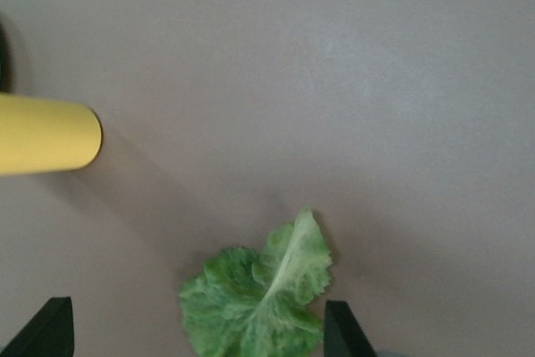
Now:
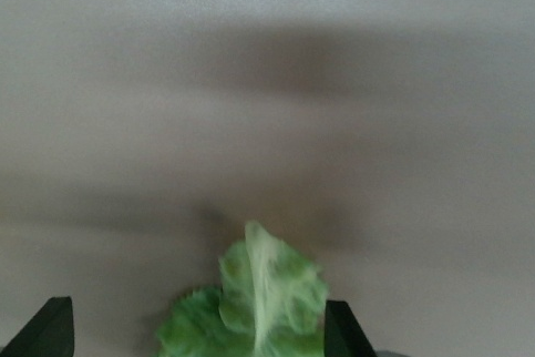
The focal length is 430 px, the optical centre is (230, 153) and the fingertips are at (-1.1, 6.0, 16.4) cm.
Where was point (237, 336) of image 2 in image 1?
[254, 287]
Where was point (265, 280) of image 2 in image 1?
[296, 247]
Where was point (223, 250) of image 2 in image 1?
[273, 227]
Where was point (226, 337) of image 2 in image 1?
[246, 286]
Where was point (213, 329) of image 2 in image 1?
[239, 279]
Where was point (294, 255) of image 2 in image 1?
[320, 241]
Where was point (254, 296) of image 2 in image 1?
[281, 261]
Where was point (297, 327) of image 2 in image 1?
[298, 297]
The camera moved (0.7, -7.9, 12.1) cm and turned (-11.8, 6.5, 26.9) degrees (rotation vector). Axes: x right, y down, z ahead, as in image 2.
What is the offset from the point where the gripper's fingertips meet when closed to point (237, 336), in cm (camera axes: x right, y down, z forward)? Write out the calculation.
In image 1: (254, 287)
Lens distortion: small
Corrected for the turn = (254, 287) rotated by (11.8, -6.5, -26.9) degrees = (242, 184)
Parallax in y = 184 - 336 = -152 px
Pixels from centre = 184 - 153 = 31 px
Depth = (focal length · move down - pixels from centre · move ahead) / parallax = (430 · (-7.9) - 31 · 12.1) / (-152) = (-3397 - 375.1) / (-152) = -3772.1 / (-152) = 24.8 cm
Right of the camera = (x - centre x) · depth / focal length = (237 - 230) · 24.8 / 430 = 0.4 cm
Down from the camera = (y - centre y) · depth / focal length = (336 - 153) · 24.8 / 430 = 10.6 cm
From the fingertips = (right, down, depth) - fingertips = (0.4, 10.6, 24.8) - (-1.1, 6.0, 16.4) = (1.5, 4.6, 8.4) cm
Between the fingers? no
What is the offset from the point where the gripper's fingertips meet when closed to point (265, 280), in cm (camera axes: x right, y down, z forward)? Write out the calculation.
In image 1: (296, 247)
Lens distortion: small
Corrected for the turn = (296, 247) rotated by (11.8, -6.5, -26.9) degrees = (262, 132)
Parallax in y = 132 - 280 = -148 px
Pixels from centre = 132 - 153 = -21 px
Depth = (focal length · move down - pixels from centre · move ahead) / parallax = (430 · (-7.9) - (-21) · 12.1) / (-148) = (-3397 - (-254.1)) / (-148) = -3142.9 / (-148) = 21.2 cm
Right of the camera = (x - centre x) · depth / focal length = (265 - 230) · 21.2 / 430 = 1.7 cm
Down from the camera = (y - centre y) · depth / focal length = (280 - 153) · 21.2 / 430 = 6.3 cm
From the fingertips = (right, down, depth) - fingertips = (1.7, 6.3, 21.2) - (-1.1, 6.0, 16.4) = (2.8, 0.3, 4.8) cm
Between the fingers? no
